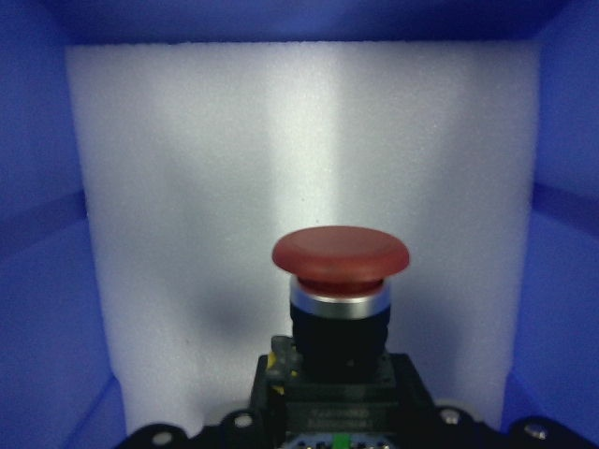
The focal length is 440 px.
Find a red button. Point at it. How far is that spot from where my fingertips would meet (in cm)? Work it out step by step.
Where the fingertips would meet: pixel (333, 381), depth ≈ 16.0 cm
Red button: pixel (333, 259), depth ≈ 12.4 cm
Forward = object depth − fingertip depth = 12.4 − 16.0 = -3.6 cm
Right of the fingertips ≈ -0.3 cm
Down from the fingertips ≈ -4.8 cm
Total distance = √(forward² + right² + down²) = √((-3.6)² + (-0.3)² + (-4.8)²) = 6.0 cm
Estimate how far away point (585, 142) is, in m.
0.141
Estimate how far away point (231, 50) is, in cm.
16.0
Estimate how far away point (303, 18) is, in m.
0.148
